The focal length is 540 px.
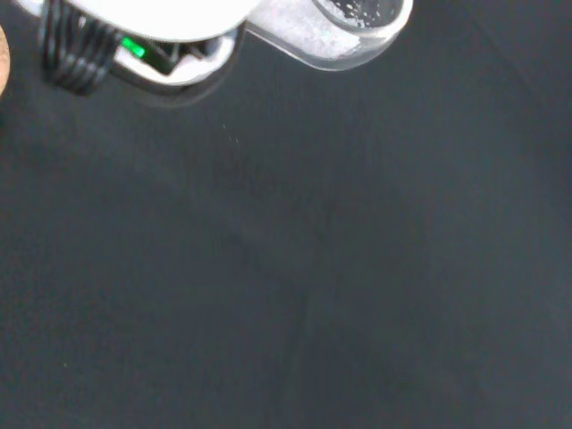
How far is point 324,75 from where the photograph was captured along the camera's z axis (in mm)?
457

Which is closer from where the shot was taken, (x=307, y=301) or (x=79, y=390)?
(x=79, y=390)

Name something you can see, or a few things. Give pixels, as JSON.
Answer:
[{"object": "glass weighing funnel", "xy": [344, 27]}]

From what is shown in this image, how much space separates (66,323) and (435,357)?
323mm

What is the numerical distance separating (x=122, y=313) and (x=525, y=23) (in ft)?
2.320

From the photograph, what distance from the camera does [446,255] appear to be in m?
0.526

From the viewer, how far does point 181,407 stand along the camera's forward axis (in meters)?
0.313

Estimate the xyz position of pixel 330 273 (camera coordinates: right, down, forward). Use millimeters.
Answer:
(32, 44, 415)

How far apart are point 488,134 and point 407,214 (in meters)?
0.204

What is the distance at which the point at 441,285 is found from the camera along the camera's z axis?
1.675ft

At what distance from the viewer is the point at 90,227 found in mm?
298

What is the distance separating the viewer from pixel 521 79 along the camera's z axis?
725 millimetres

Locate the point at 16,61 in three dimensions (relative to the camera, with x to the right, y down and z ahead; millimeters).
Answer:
(-142, -81, 289)

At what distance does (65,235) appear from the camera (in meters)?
0.288

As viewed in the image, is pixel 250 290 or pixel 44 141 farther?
pixel 250 290

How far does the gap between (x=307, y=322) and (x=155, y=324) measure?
12.0cm

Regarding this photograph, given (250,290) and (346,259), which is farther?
(346,259)

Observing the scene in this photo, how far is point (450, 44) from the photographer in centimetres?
61.3
